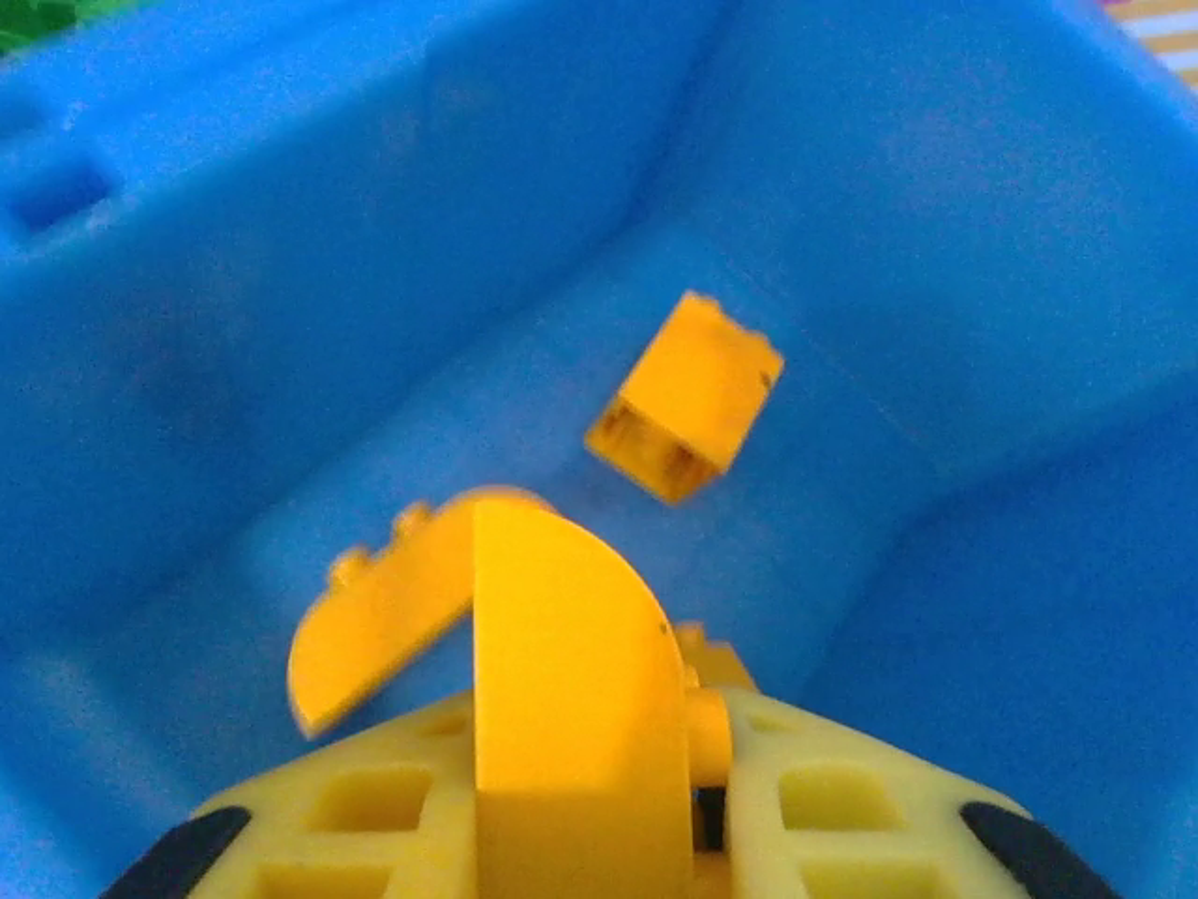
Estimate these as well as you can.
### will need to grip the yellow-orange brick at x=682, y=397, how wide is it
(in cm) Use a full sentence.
To fit around the yellow-orange brick at x=682, y=397, the fingers should spread 3.2 centimeters.

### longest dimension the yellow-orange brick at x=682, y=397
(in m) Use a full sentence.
The longest side of the yellow-orange brick at x=682, y=397 is approximately 0.049 meters.

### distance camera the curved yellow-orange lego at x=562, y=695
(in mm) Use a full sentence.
From where the picture was taken, the curved yellow-orange lego at x=562, y=695 is about 68 millimeters away.

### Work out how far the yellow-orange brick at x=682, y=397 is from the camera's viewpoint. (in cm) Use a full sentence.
The yellow-orange brick at x=682, y=397 has a depth from the camera of 17.5 centimeters.

